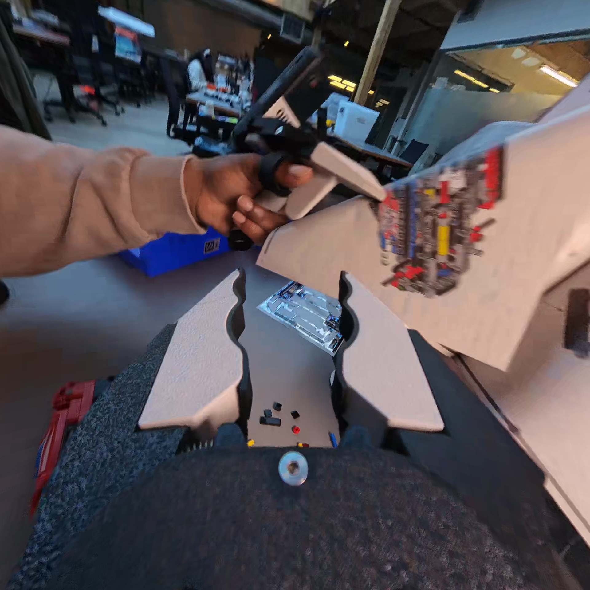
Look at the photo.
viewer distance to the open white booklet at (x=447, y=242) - 0.172 metres
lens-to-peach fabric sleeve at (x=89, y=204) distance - 0.253 metres
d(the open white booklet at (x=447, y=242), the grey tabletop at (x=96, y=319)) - 0.428 metres
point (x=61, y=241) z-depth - 0.266 metres
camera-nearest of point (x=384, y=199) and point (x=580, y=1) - point (x=384, y=199)
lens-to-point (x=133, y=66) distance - 4.437 metres
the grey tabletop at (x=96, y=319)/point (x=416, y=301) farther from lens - the grey tabletop at (x=96, y=319)
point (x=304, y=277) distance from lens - 0.213 metres
